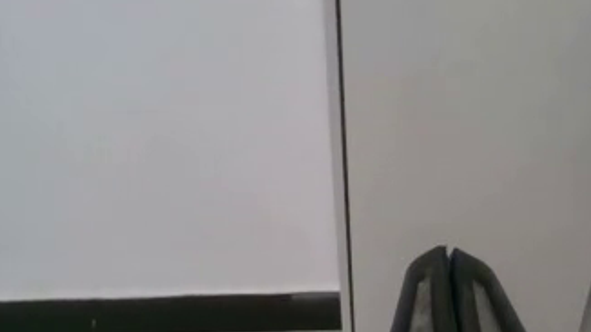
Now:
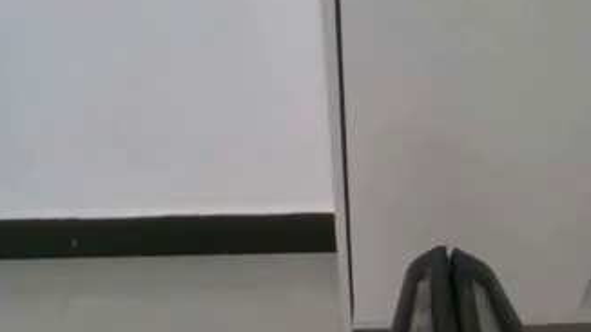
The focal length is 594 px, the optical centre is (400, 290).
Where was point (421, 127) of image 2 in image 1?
[415, 204]
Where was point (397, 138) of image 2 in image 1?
[394, 214]
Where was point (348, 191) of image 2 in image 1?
[352, 261]
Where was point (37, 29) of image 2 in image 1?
[78, 131]
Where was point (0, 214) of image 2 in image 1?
[28, 296]
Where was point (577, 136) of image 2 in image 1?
[552, 210]
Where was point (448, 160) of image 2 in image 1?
[440, 232]
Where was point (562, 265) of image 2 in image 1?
[549, 329]
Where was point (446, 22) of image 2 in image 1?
[434, 116]
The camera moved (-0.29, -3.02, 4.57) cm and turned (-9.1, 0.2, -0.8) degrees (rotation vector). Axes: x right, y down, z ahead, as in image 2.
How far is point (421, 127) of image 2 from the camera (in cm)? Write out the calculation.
Match in image 1: (415, 204)
Lens distortion: small
Corrected for the turn = (415, 204) rotated by (9.1, -0.2, 0.8) degrees = (415, 105)
Disparity in y = 105 - 127 = -22 px
Pixels from centre = 105 - 290 = -185 px
Depth = (focal length * move down - pixels from centre * move ahead) / disparity = (594 * (-3.02) - (-185) * 4.57) / (-22) = (-1793.88 - (-845.45)) / (-22) = -948.43 / (-22) = 43.1 cm
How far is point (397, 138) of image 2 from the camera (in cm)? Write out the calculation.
Match in image 1: (394, 214)
Lens distortion: small
Corrected for the turn = (394, 214) rotated by (9.1, -0.2, 0.8) degrees = (393, 115)
Disparity in y = 115 - 138 = -23 px
Pixels from centre = 115 - 290 = -175 px
Depth = (focal length * move down - pixels from centre * move ahead) / disparity = (594 * (-3.02) - (-175) * 4.57) / (-23) = (-1793.88 - (-799.75)) / (-23) = -994.13 / (-23) = 43.2 cm
